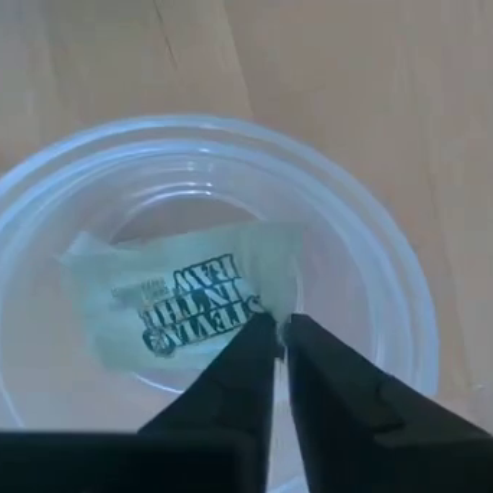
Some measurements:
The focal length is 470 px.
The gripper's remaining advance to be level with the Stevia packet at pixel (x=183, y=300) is 0.026m.
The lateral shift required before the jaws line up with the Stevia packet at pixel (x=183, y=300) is 0.025m left.
